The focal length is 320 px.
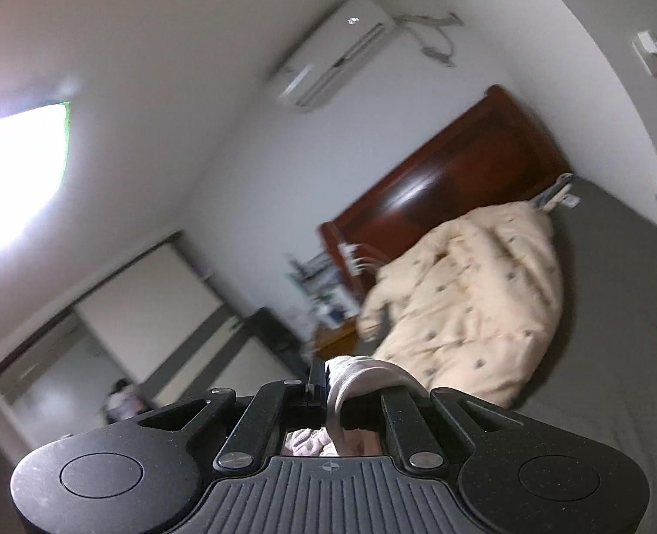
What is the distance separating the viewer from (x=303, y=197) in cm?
217.1

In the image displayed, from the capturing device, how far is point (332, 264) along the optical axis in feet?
7.407

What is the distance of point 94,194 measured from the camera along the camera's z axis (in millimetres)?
1384

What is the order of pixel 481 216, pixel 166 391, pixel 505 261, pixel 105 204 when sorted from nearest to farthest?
pixel 505 261, pixel 481 216, pixel 105 204, pixel 166 391

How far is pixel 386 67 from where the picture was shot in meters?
1.629

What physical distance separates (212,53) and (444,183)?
4.562ft

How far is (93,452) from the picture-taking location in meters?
0.045

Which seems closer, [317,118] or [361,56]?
[361,56]

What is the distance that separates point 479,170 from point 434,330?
42.39 inches

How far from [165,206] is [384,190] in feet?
5.320

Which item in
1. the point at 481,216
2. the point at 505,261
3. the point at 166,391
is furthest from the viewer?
the point at 166,391

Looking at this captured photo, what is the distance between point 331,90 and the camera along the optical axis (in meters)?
1.783

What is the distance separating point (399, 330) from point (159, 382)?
1.648 m

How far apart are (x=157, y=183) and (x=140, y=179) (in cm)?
20.6

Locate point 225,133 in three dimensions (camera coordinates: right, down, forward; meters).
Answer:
(-0.718, -0.940, 2.072)

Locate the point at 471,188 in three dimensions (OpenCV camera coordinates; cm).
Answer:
(78.6, -44.1, 164.0)

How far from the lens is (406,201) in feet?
5.981

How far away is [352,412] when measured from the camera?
88 millimetres

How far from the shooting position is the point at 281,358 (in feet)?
8.496

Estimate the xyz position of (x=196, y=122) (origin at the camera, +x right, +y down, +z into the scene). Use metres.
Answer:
(-0.779, -0.866, 1.691)

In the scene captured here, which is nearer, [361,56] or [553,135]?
[553,135]

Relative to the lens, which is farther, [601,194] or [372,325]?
[372,325]

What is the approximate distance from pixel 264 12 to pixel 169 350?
6.985ft
